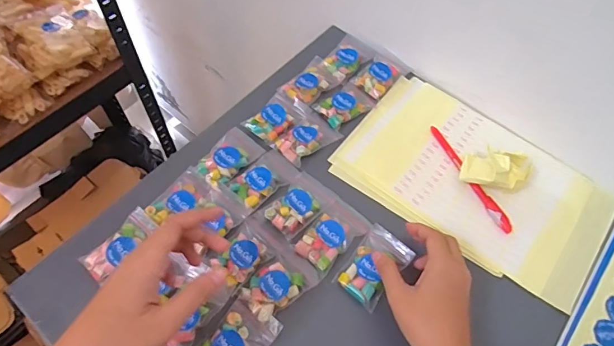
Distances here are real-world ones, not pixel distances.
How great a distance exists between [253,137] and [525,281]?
327mm

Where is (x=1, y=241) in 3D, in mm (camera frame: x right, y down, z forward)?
(-920, 207, 1258)

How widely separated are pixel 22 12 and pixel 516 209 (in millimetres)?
913

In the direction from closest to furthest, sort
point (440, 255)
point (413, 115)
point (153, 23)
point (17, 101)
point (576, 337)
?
point (440, 255), point (576, 337), point (413, 115), point (17, 101), point (153, 23)

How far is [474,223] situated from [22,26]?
32.60 inches

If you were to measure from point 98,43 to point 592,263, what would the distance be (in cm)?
84.4

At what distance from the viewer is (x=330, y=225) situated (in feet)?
1.404

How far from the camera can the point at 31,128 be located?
2.519 feet

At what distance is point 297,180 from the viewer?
0.466m

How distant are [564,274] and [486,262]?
0.081m

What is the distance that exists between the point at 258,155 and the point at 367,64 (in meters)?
0.195

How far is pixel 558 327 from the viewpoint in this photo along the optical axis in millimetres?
406

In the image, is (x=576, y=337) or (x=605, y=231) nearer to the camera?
(x=576, y=337)

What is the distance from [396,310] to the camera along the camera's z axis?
356 millimetres

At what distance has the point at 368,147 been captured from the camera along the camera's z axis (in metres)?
0.500

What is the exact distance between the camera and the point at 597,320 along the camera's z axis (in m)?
0.411

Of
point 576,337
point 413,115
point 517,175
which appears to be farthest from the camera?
point 413,115

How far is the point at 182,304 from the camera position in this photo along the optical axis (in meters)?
0.272

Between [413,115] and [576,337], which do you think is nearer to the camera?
[576,337]

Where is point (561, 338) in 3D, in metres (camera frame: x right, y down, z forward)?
(0.241, 0.157, 0.401)

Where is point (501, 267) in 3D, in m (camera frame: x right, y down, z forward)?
(0.197, 0.096, 0.427)

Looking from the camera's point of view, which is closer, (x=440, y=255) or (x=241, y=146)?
(x=440, y=255)

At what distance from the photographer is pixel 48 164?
1297 mm
